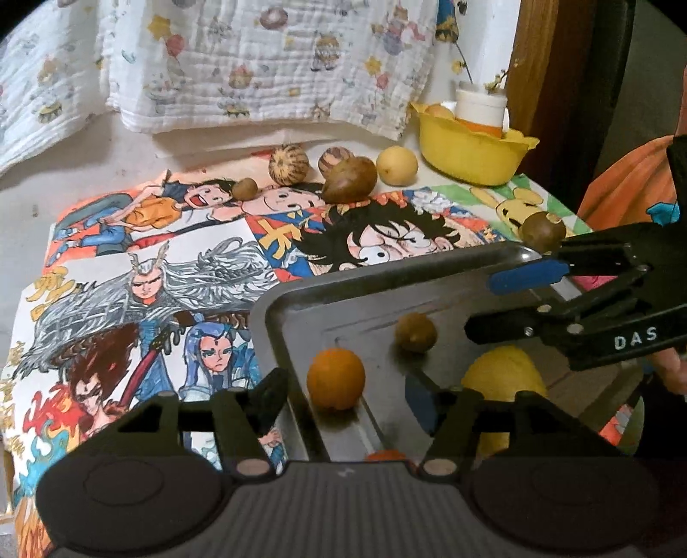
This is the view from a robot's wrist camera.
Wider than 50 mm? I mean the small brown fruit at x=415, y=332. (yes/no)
No.

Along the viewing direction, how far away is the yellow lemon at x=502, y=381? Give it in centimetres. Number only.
14.3

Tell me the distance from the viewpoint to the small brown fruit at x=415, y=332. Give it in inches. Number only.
8.0

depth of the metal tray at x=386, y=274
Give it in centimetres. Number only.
25.8

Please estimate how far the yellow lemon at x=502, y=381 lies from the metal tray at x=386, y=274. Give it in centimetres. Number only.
13.8

